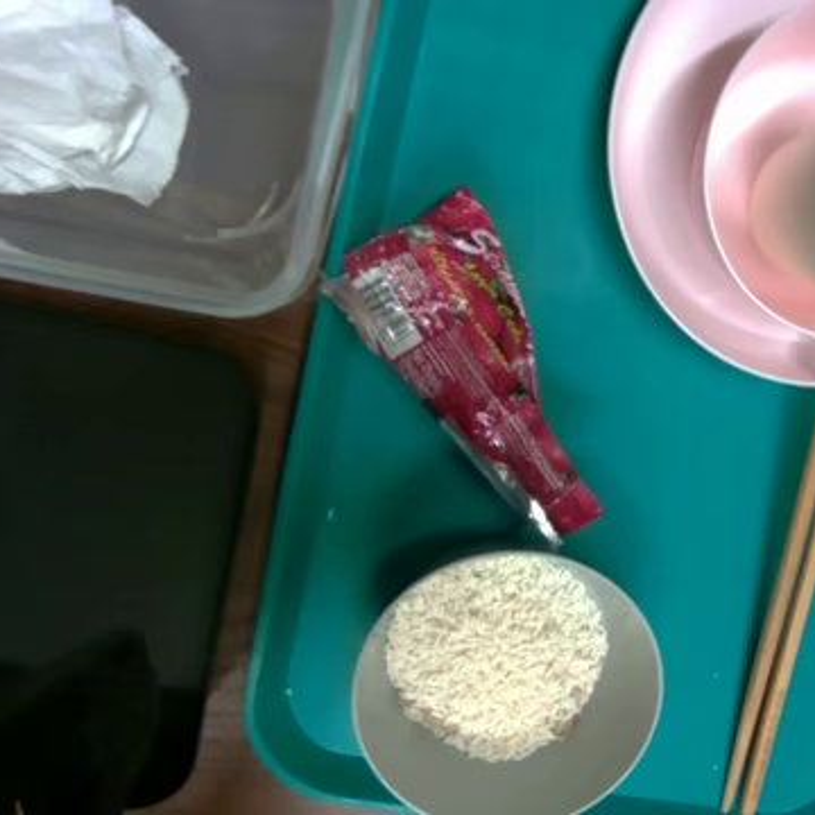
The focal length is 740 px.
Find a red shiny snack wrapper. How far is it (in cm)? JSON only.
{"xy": [424, 290], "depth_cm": 27.3}
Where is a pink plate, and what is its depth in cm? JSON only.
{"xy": [696, 35], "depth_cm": 27.9}
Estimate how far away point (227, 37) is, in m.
0.27
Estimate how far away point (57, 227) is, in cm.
27.4
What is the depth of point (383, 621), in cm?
27.7
